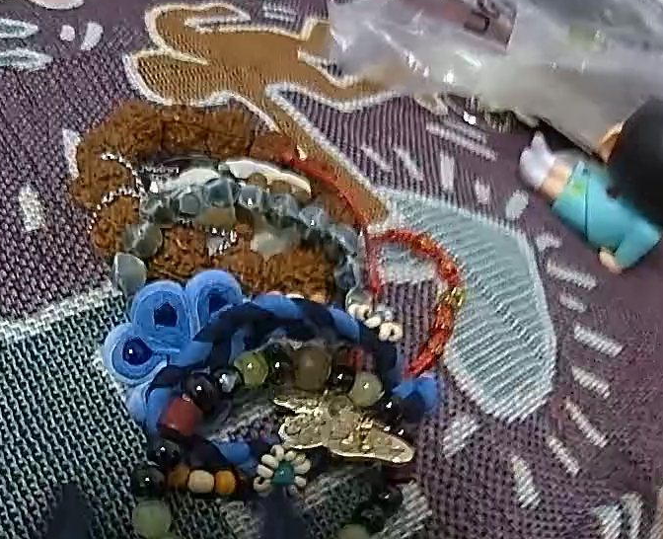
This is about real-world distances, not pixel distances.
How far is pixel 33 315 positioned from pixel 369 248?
0.362 ft

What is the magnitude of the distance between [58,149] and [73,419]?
109 mm

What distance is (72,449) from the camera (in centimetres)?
12.3

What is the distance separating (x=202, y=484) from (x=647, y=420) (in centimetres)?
17.8

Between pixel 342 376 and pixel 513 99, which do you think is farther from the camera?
pixel 513 99

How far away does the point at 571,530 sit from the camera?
0.160 metres

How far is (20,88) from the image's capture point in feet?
0.700

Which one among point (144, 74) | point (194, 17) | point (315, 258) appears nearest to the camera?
point (315, 258)

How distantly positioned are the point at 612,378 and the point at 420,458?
0.107 metres

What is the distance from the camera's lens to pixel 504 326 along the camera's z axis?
0.214 meters

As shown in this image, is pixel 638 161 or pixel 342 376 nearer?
pixel 342 376

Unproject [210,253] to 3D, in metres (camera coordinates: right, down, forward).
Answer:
(-0.032, -0.004, 0.159)

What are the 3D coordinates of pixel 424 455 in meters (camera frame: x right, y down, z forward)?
(0.027, 0.050, 0.161)

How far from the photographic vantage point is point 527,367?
204 millimetres

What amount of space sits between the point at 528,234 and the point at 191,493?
0.653 feet

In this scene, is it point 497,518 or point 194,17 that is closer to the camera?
point 497,518

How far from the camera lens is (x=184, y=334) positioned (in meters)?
0.128

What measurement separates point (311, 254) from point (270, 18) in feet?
0.750

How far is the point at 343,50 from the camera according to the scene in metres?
0.296

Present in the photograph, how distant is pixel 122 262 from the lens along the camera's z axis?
0.472 ft

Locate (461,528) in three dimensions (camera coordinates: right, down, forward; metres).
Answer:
(0.037, 0.066, 0.149)

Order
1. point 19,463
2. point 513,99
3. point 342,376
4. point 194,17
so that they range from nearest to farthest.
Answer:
point 19,463 < point 342,376 < point 513,99 < point 194,17

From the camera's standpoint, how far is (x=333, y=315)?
132 millimetres
